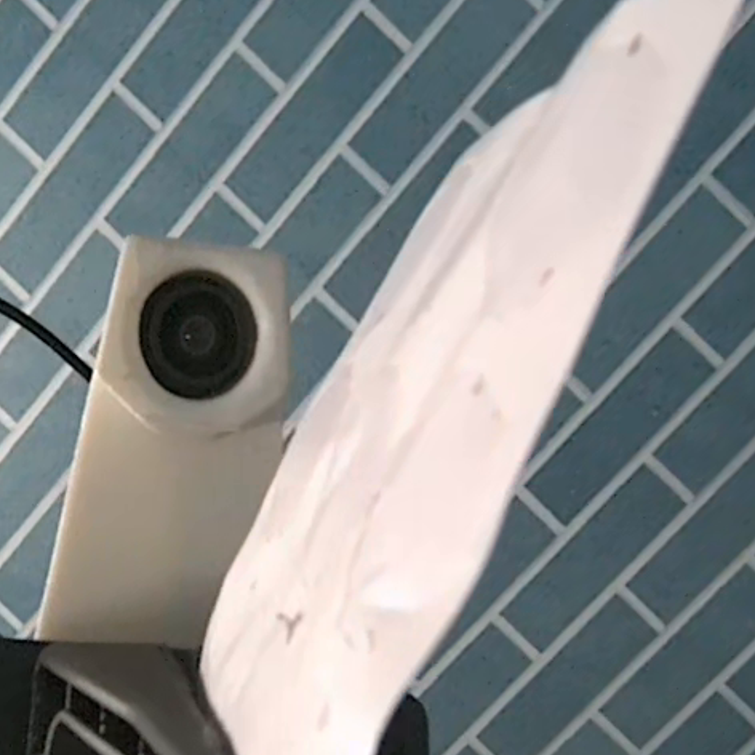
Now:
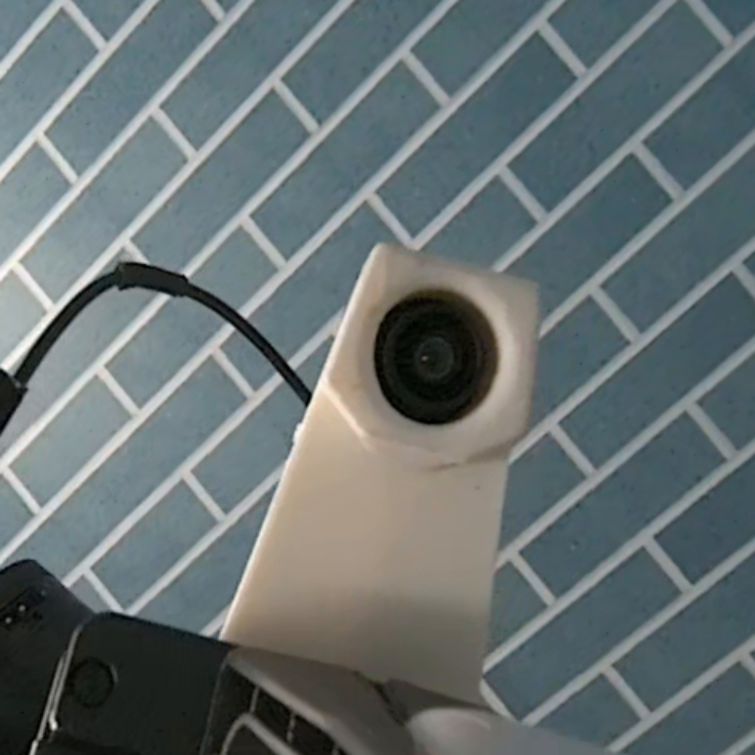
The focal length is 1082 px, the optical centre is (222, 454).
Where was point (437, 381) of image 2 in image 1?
[202, 357]
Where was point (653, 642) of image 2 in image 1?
[535, 586]
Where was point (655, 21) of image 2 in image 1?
out of view
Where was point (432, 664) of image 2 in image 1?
moved
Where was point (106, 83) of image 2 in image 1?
out of view
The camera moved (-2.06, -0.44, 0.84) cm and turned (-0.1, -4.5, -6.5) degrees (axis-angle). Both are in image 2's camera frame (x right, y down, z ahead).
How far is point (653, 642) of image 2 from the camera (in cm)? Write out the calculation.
Match in image 1: (535, 586)
Lens distortion: small, but non-square pixels can throw off triangulation
Estimated depth: about 62.9 cm
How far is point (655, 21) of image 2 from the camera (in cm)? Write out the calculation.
Match in image 1: out of view, so can't triangulate
Estimated depth: about 58.5 cm
